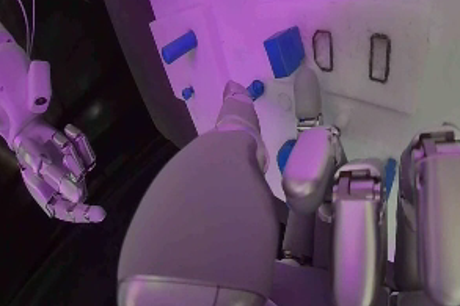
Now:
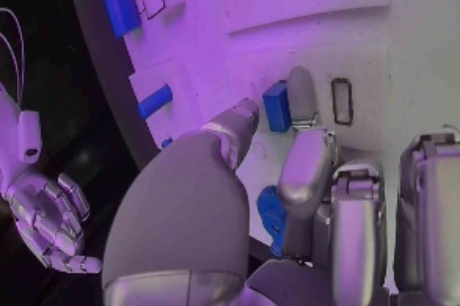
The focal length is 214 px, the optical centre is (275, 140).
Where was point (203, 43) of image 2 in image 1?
out of view
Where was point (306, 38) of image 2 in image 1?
out of view
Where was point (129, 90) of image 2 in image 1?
[149, 38]
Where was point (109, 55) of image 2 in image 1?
[127, 3]
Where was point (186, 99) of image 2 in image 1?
[211, 47]
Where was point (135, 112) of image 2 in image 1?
[154, 60]
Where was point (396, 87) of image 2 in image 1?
[434, 51]
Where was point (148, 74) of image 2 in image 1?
[170, 21]
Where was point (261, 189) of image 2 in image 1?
[282, 143]
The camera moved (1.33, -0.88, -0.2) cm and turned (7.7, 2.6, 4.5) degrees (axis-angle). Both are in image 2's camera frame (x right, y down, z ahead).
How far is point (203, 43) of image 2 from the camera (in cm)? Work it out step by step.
Match in image 1: out of view, so can't triangulate
Depth by eye ~ 16.5 cm
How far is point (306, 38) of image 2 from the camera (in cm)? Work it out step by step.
Match in image 1: out of view, so can't triangulate
Depth by eye ~ 11.9 cm
